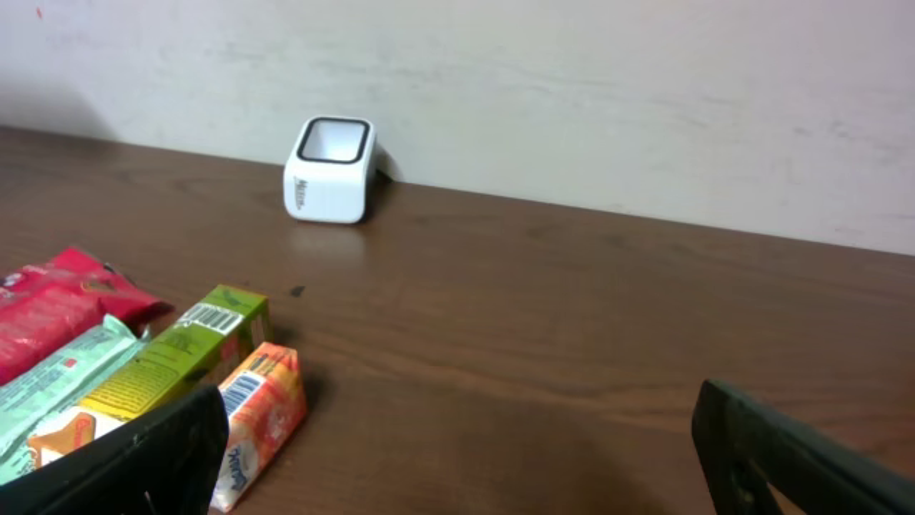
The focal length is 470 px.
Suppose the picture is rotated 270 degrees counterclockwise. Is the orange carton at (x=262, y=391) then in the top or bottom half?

Top

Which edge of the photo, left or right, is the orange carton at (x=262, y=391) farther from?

Right

